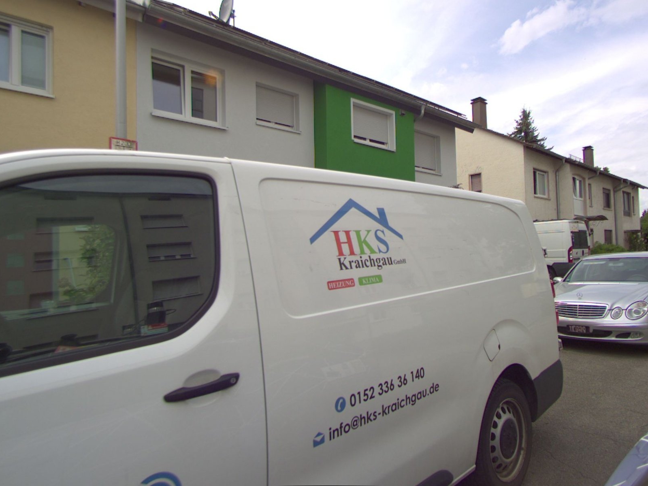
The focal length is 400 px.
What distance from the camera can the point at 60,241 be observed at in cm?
120

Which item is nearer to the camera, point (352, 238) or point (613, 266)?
point (352, 238)

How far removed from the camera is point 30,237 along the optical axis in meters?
1.07

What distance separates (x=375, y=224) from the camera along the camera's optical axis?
172 centimetres

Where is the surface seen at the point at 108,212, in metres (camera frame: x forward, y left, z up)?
(1.19, 0.63, 0.09)

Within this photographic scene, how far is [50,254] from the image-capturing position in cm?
117

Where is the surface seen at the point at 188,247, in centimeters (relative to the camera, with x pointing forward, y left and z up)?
(137, 46, -2)

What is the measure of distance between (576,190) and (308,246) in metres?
23.6

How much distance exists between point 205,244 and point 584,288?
6.65 metres

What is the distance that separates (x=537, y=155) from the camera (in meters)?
19.9

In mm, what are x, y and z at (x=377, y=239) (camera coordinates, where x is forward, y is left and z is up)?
(1778, -235, 16)

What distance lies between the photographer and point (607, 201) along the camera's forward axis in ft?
86.6

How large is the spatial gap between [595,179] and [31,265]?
30.3m

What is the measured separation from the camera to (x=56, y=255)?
46.5 inches

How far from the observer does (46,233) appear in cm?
112

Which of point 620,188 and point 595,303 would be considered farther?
point 620,188

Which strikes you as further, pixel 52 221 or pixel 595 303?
pixel 595 303

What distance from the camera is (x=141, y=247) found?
125 centimetres

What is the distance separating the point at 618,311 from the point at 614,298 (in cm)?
18

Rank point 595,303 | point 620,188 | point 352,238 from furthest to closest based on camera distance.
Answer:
1. point 620,188
2. point 595,303
3. point 352,238

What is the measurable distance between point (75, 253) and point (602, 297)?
662cm

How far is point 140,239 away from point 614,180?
3399 centimetres

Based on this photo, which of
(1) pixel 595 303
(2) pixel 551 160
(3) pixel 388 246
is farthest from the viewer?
(2) pixel 551 160
